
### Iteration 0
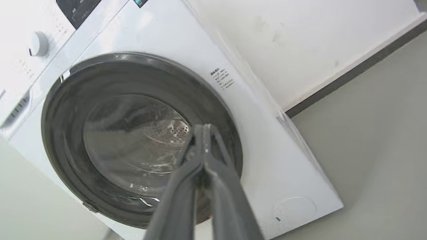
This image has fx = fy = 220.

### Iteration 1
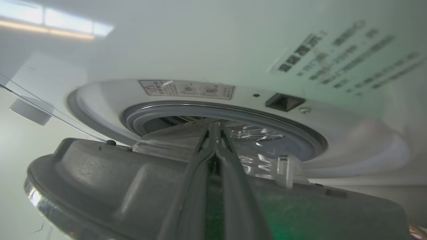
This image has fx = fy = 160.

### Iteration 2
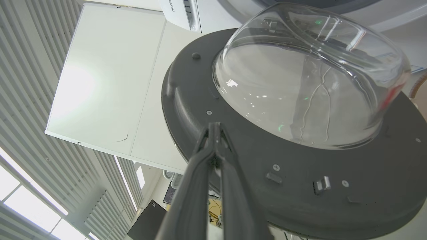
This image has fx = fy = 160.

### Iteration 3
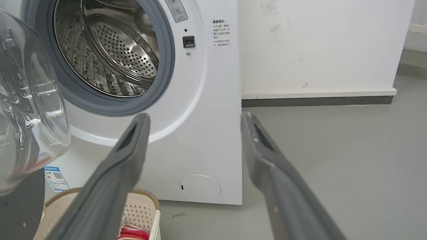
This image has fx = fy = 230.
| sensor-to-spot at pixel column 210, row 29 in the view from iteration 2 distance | 20.4 inches |
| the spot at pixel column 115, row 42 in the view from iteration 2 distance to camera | 50.9 inches |
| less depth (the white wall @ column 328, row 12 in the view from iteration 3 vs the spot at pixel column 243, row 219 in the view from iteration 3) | the spot at pixel column 243, row 219 in the view from iteration 3 |
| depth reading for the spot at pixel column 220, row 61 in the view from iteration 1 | 3.0 inches |
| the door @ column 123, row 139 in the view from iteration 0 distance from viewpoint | 22.9 inches |
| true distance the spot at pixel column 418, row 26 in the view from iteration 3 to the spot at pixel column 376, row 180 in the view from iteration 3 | 43.0 inches |
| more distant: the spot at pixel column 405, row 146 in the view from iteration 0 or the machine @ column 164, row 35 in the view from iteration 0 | the spot at pixel column 405, row 146 in the view from iteration 0 |
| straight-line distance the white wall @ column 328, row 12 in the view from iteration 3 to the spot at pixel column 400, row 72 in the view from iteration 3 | 29.9 inches |
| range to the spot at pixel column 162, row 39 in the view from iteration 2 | 50.1 inches |
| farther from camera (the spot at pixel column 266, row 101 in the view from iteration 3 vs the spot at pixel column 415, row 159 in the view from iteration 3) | the spot at pixel column 266, row 101 in the view from iteration 3 |
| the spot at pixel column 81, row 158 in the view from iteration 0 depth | 22.6 inches |
